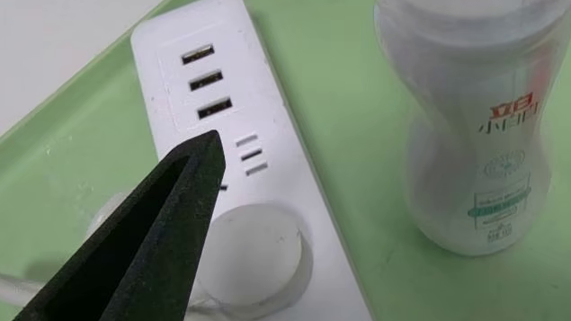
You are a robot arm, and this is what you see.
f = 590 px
Give the depth of the bottle at <478, 73> relative to the camera. A rough figure will do. Don't use digits. -> One hundred eight millimetres.
The spot at pixel <78, 162> — depth? A rough figure will do. Don't use digits. -> Two hundred sixty-four millimetres.
I want the one farther from the camera, the power strip at <236, 116> or the spot at pixel <448, 119>. -> The power strip at <236, 116>.
How far is the spot at pixel <457, 122> from me, looking through this camera? A rough figure will do. Don't use digits. -> One hundred twenty-six millimetres.
closer one? the spot at pixel <401, 207> / the spot at pixel <377, 60> -> The spot at pixel <401, 207>.
Along the viewing direction, how far away is the spot at pixel <158, 39>? A rough figure will do. Don't use digits. -> Two hundred forty-five millimetres.
How far is it from the power strip at <236, 116> over to the bottle at <478, 73>? A rough figure will do. Don't use digits. -> One hundred eighteen millimetres.
Checking: how far is the spot at pixel <54, 93> from my camera right now? A rough figure will do. Don't use digits. -> Two hundred seventy-six millimetres.
